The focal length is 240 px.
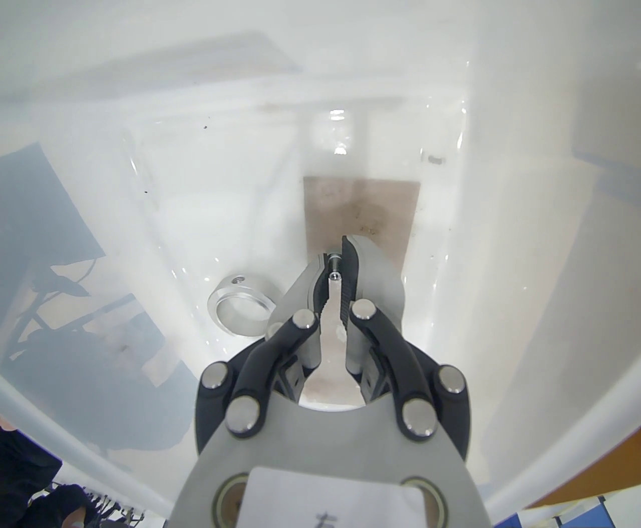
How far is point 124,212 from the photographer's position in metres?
0.134

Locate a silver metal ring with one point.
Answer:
[241, 304]

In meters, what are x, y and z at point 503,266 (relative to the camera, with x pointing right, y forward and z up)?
(0.107, 0.148, -0.008)

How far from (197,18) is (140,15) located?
1.00 inches

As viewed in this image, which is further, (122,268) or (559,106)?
(122,268)

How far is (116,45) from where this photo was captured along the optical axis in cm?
9.2

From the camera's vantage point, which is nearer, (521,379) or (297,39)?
(297,39)

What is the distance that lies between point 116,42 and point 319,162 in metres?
0.105

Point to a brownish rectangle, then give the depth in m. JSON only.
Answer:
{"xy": [360, 215], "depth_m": 0.132}

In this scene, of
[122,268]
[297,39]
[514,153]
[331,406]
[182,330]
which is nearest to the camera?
[297,39]

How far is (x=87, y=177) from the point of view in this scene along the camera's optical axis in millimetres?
123

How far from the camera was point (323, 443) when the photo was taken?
5.4 centimetres

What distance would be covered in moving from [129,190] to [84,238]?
56 millimetres

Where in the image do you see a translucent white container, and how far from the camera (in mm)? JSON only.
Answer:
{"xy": [511, 249], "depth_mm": 142}

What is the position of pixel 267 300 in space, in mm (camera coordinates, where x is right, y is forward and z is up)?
(-41, 154, -31)

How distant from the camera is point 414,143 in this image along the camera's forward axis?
11.3cm

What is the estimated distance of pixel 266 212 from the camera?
133 mm

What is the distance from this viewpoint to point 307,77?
0.100 meters

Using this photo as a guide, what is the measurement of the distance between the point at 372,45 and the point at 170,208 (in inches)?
5.13

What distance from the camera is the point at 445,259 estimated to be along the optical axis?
146 mm

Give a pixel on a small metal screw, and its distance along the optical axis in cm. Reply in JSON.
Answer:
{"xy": [334, 262], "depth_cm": 12.5}
